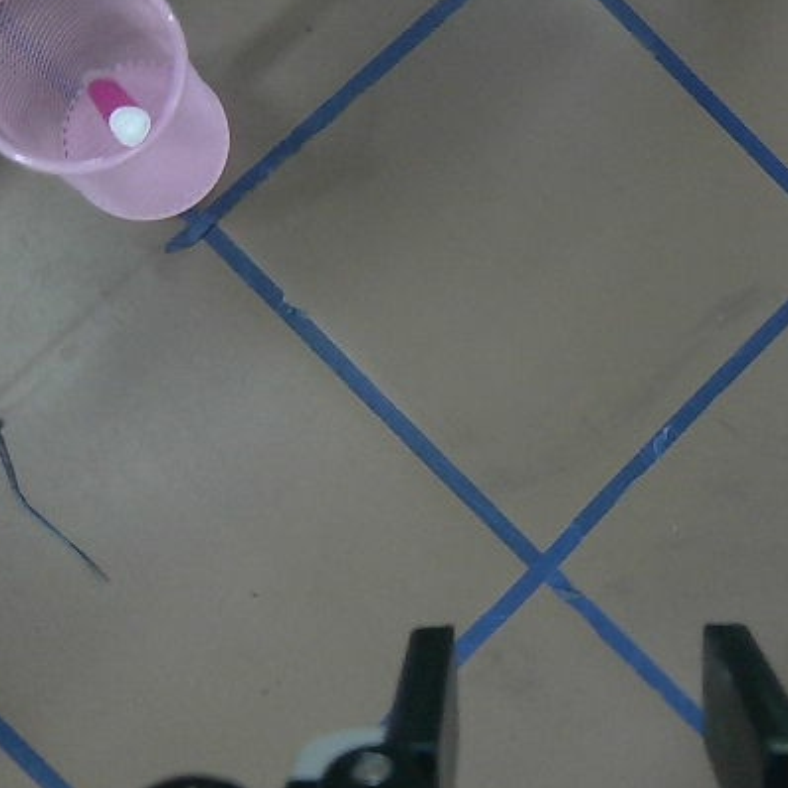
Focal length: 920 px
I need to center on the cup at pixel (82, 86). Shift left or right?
Looks like left.
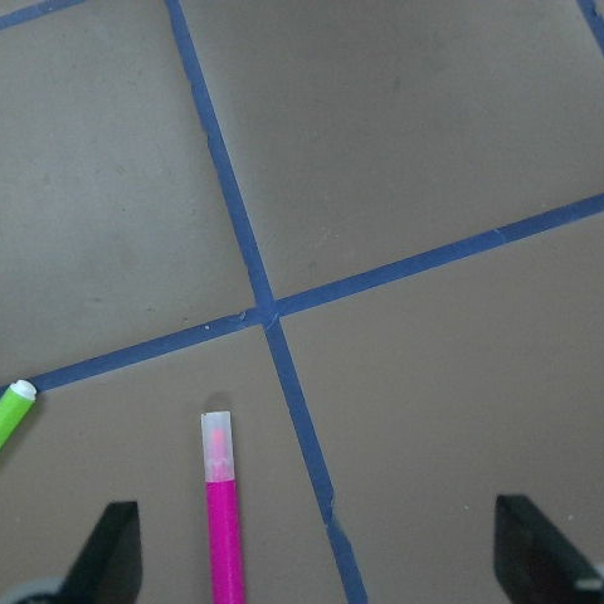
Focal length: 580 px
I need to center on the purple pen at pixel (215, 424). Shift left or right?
Looks like left.
